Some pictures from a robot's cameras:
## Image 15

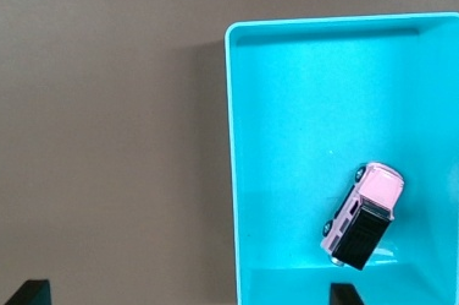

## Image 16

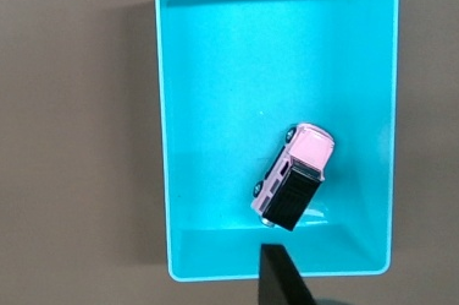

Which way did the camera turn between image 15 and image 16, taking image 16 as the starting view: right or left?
Left

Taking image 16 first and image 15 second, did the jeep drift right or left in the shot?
Right

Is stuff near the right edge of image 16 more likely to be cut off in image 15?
Yes

